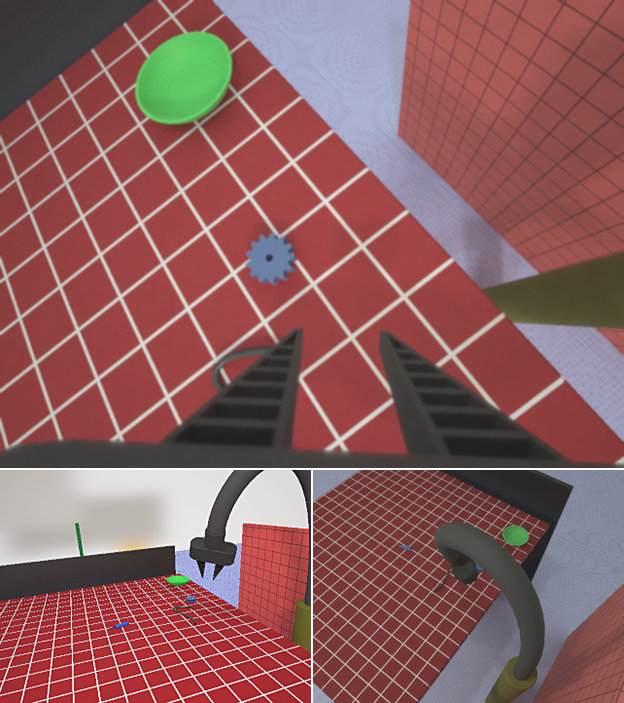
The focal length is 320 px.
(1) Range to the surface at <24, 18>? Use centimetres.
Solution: 36.1
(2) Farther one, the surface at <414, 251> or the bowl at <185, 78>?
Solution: bowl at <185, 78>
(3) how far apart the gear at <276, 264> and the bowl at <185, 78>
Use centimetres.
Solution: 21.4
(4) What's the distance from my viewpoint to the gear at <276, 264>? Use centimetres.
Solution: 23.6
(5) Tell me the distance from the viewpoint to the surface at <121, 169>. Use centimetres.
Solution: 30.3
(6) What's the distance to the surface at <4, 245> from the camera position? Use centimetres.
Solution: 31.0
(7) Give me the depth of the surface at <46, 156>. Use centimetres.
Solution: 32.7
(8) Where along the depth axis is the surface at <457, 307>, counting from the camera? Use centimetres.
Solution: 21.2
